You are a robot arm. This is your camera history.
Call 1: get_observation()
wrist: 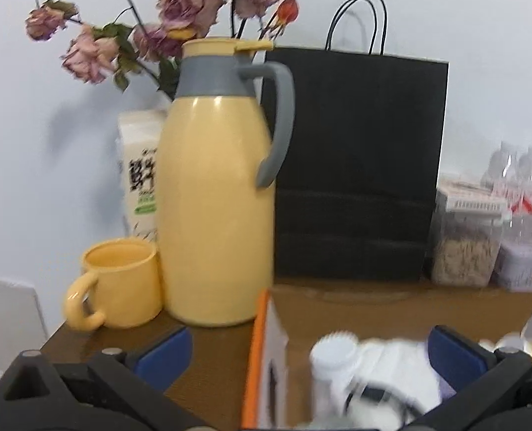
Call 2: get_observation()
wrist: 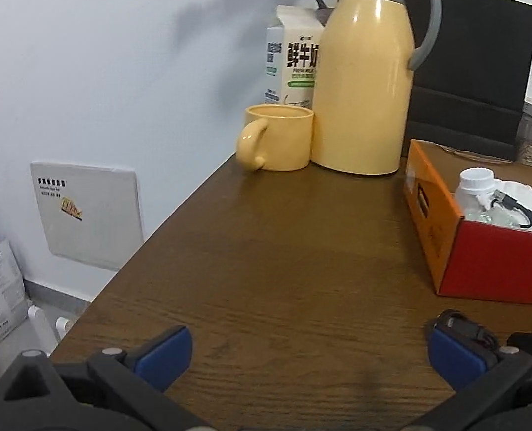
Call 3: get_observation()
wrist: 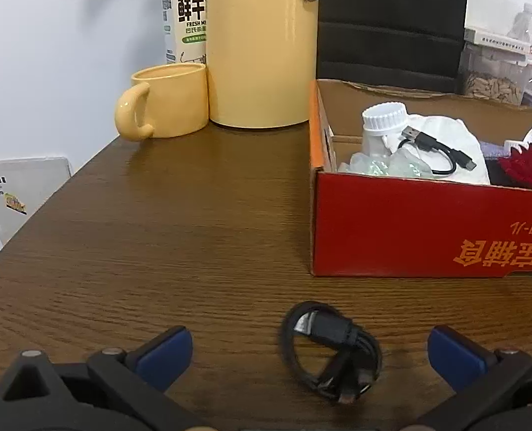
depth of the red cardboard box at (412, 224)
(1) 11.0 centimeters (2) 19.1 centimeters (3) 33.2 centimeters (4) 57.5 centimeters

2

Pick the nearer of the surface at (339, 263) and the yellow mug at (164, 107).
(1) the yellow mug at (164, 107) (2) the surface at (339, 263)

2

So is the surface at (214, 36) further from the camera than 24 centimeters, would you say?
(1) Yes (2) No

1

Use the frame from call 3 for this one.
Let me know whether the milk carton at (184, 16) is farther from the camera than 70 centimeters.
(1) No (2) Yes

1

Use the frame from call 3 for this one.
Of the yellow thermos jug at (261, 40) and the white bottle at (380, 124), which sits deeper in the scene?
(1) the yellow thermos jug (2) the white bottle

1

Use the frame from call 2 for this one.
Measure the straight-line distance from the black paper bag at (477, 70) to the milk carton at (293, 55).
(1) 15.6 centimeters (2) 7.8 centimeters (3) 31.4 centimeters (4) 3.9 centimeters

3

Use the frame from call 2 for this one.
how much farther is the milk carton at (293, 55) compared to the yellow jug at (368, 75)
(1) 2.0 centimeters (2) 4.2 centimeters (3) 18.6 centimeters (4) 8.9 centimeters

4

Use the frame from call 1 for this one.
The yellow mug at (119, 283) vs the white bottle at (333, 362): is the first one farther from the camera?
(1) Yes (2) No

1

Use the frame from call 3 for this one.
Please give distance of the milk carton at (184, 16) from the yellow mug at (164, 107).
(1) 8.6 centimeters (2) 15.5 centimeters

2

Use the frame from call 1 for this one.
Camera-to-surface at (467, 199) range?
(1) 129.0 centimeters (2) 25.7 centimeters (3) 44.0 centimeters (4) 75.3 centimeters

3

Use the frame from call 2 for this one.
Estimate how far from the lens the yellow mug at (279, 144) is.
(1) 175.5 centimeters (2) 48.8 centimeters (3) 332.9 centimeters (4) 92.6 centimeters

2

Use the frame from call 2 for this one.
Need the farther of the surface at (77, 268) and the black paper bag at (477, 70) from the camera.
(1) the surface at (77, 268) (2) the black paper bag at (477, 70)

1

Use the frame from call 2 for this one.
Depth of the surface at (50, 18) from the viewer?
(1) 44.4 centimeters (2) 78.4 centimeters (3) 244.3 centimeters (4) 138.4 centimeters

2

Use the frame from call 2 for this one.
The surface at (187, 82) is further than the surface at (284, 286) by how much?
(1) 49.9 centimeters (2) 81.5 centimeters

1

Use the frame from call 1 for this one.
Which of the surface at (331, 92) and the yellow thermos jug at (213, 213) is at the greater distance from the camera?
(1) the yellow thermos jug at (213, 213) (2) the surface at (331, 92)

2

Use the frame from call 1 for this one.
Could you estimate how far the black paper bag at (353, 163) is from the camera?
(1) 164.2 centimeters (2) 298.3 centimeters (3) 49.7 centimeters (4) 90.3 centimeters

3

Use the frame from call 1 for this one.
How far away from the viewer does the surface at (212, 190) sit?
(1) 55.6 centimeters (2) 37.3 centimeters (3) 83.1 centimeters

2

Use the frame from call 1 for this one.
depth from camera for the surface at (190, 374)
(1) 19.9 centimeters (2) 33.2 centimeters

2

